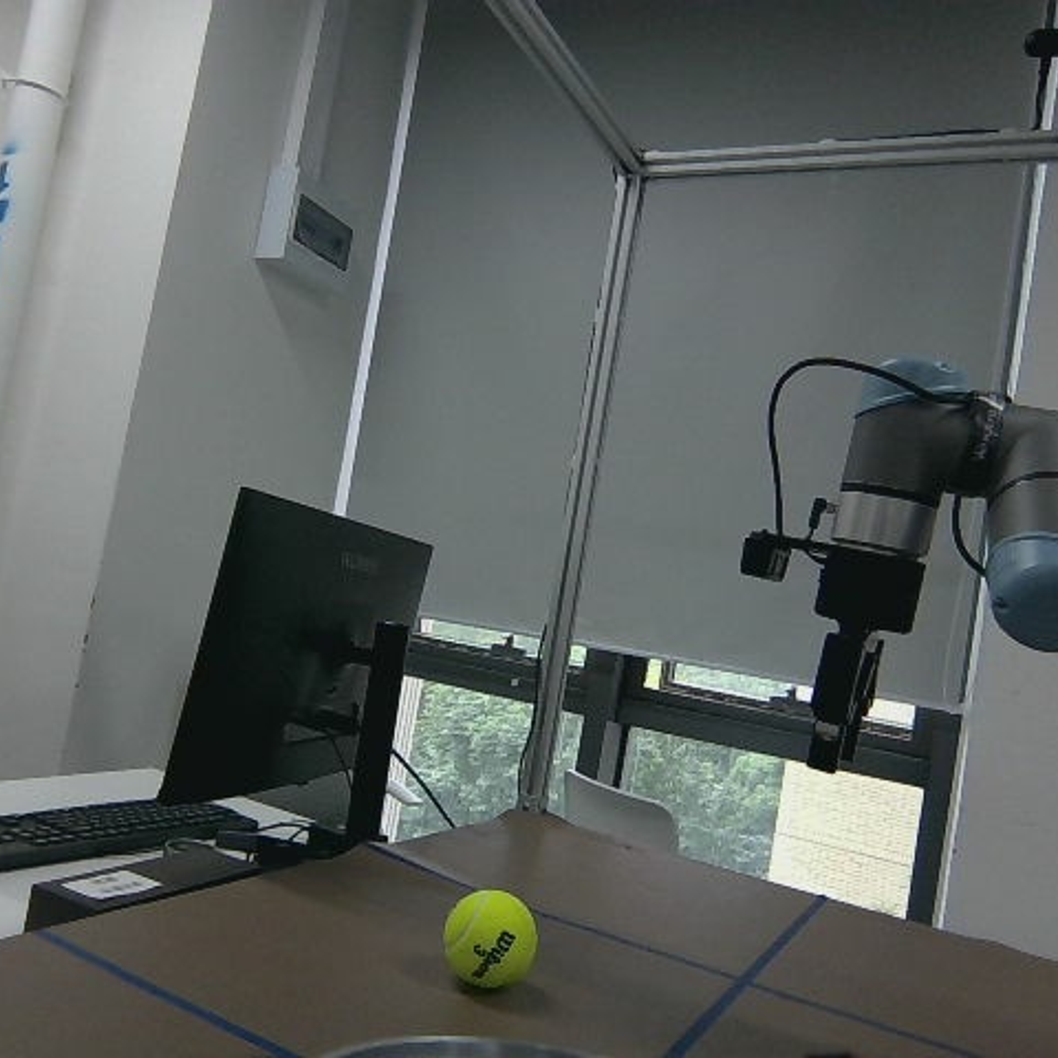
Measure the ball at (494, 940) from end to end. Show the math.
Physical size: about 6.7 cm
Endpoints: (444, 940), (536, 940)
Size in pixels = 536 - 444 = 92 px
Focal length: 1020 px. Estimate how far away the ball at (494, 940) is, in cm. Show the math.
Distance = focal length * physical size / size in pixels = 1020 * 6.7 / 92 = 74.3 cm
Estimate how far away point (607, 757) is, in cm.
280.1
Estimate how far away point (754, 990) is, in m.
0.837
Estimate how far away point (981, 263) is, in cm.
240.7
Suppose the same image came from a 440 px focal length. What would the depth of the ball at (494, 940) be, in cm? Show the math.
Distance = focal length * physical size / size in pixels = 440 * 6.7 / 92 = 32.0 cm
